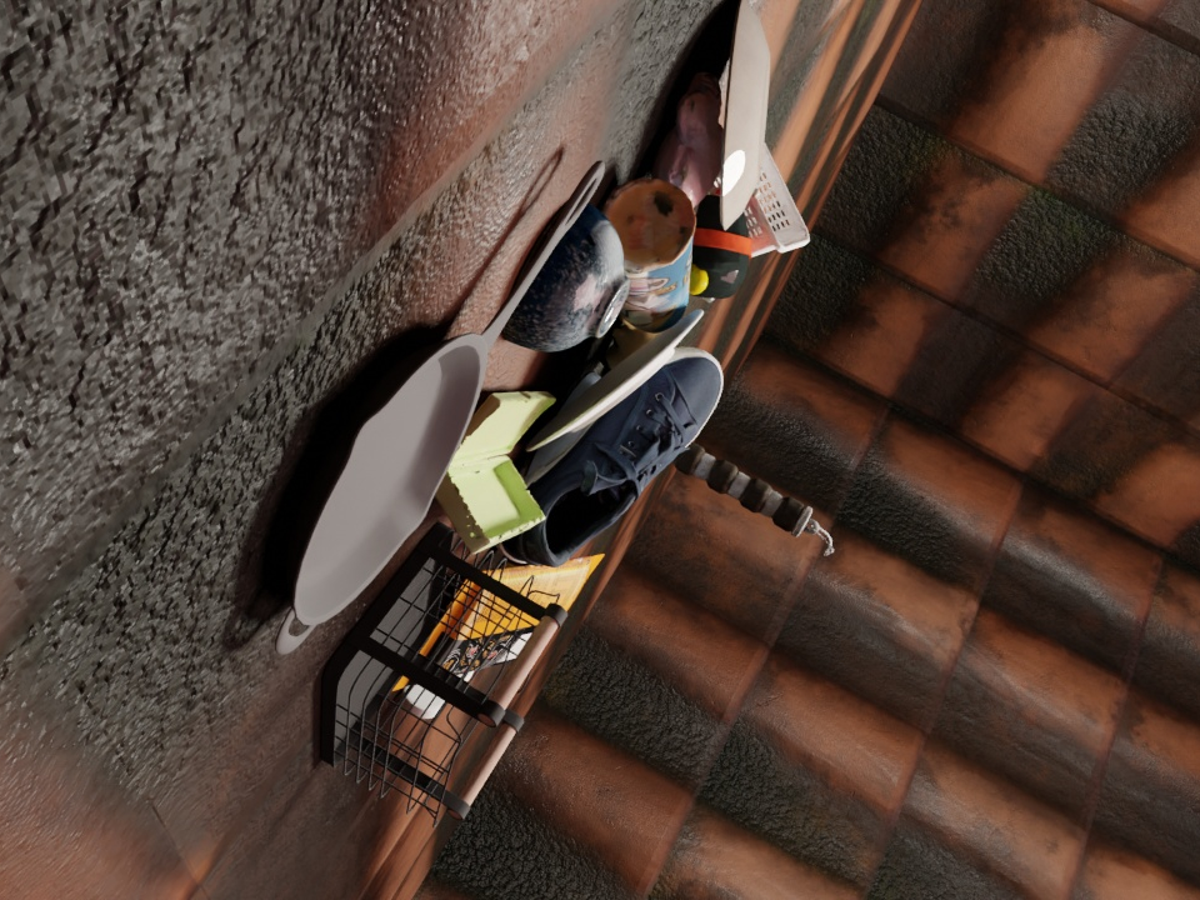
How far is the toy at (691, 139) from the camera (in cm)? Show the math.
Endpoints: (715, 78), (670, 184)
Actual size ~ 9.4 cm
Apparent size = sqrt((715 - 670)**2 + (184 - 78)**2) = 115 px
Focal length ~ 1150 px
Distance from the camera = focal length * actual size / apparent size = 1150 * 9.4 / 115 = 94.0 cm
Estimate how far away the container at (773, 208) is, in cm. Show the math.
Endpoints: (764, 147), (779, 252)
Actual size ~ 11.2 cm
Apparent size = sqrt((779 - 764)**2 + (252 - 147)**2) = 106 px
Distance from the camera = focal length * actual size / apparent size = 1150 * 11.2 / 106 = 121.5 cm
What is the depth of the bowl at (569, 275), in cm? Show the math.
Endpoints: (605, 216), (519, 346)
Actual size ~ 11.1 cm
Apparent size = sqrt((605 - 519)**2 + (346 - 216)**2) = 156 px
Distance from the camera = focal length * actual size / apparent size = 1150 * 11.1 / 156 = 81.8 cm
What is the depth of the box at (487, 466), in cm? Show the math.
Endpoints: (499, 392), (483, 551)
Actual size ~ 12.7 cm
Apparent size = sqrt((499 - 483)**2 + (551 - 392)**2) = 160 px
Distance from the camera = focal length * actual size / apparent size = 1150 * 12.7 / 160 = 91.3 cm
